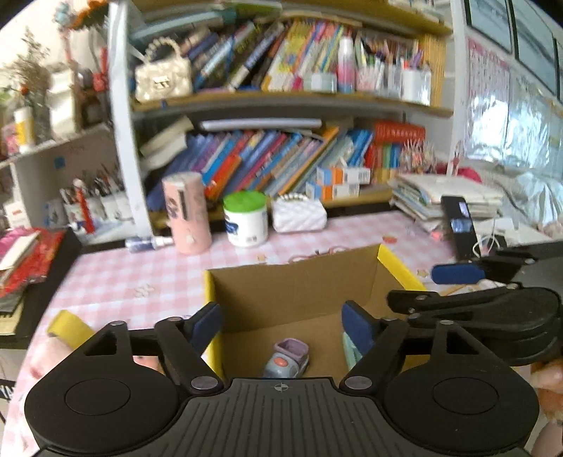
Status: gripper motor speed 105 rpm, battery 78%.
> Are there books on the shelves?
Yes, there are many books on the shelves.
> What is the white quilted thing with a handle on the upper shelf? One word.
Purse
> Along the viewing direction, how far away is the green lid at (x=245, y=202)? (in millimetres) Digits only.
543
> Compared with the open cardboard box at (x=299, y=292), is the white quilted purse at (x=299, y=213) farther from the camera? Answer yes or no.
yes
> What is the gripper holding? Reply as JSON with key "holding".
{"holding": null}
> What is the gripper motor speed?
The gripper motor speed is 105 rpm.
> The pink cylinder at (x=187, y=214) and the open cardboard box at (x=299, y=292): distance? (in millimetres) Digits only.
288
